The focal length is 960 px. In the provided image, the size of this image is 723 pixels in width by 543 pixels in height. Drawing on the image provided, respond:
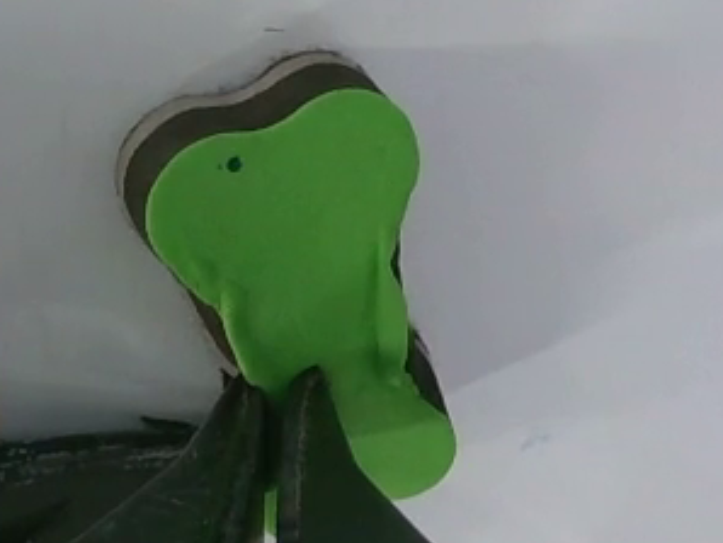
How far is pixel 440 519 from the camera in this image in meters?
0.20

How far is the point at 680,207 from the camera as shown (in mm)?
173

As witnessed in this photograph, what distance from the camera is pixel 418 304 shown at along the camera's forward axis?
16.7cm

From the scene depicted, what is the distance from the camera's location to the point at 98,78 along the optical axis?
12.4 cm

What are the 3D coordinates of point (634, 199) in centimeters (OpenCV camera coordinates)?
(4.8, -1.3, 17.0)

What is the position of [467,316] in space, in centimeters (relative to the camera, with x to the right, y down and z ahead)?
(1.9, 0.8, 17.3)

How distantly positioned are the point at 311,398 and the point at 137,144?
0.135ft

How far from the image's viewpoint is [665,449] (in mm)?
209

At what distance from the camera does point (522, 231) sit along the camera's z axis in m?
0.17

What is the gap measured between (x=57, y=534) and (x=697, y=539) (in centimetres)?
15.4

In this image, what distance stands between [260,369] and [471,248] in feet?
0.16

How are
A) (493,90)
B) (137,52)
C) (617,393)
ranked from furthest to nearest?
(617,393)
(493,90)
(137,52)

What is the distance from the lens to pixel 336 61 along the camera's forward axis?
0.12 m

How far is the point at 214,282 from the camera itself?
0.401 ft

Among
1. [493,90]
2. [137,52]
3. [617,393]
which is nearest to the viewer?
[137,52]

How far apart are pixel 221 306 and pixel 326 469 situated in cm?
3.1

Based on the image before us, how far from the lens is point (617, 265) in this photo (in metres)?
0.18

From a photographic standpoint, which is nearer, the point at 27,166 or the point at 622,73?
the point at 27,166

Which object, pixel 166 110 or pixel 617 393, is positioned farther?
pixel 617 393

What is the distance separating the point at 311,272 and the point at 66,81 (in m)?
0.04

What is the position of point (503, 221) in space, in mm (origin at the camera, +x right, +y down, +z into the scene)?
(24, -8, 163)

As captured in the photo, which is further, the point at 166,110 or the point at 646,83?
the point at 646,83

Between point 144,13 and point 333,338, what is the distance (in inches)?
1.97
